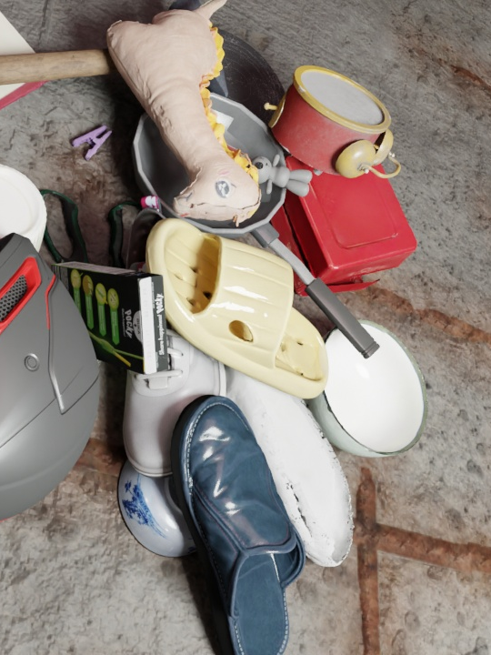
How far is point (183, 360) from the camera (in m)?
0.731
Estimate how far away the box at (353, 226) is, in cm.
98.8
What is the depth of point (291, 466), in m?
0.802
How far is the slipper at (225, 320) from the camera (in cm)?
76.7
